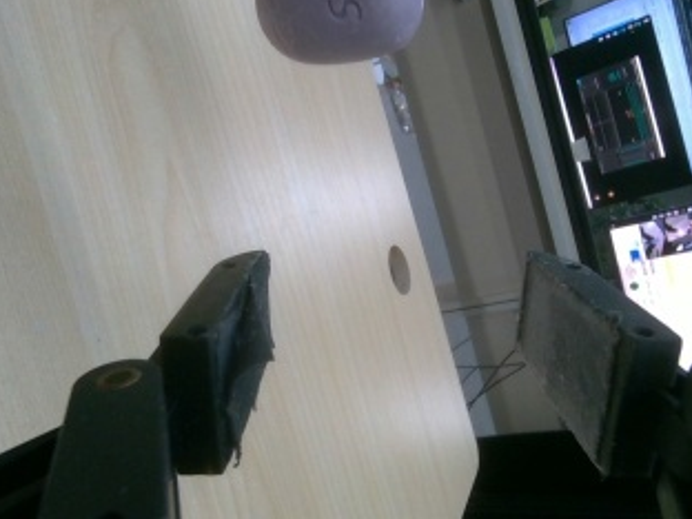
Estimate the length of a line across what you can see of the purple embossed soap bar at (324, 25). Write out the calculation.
Actual size ~ 4.8 cm
Edges: (262, 25), (418, 25)
Size in the image = 418 - 262 = 156 px
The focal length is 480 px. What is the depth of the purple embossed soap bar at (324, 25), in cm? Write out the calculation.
Distance = focal length * actual size / size in the image = 480 * 4.8 / 156 = 14.8 cm
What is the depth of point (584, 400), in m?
0.080
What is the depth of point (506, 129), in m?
1.621
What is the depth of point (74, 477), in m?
0.050
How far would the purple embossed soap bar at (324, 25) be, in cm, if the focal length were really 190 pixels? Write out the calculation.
Distance = focal length * actual size / size in the image = 190 * 4.8 / 156 = 5.8 cm
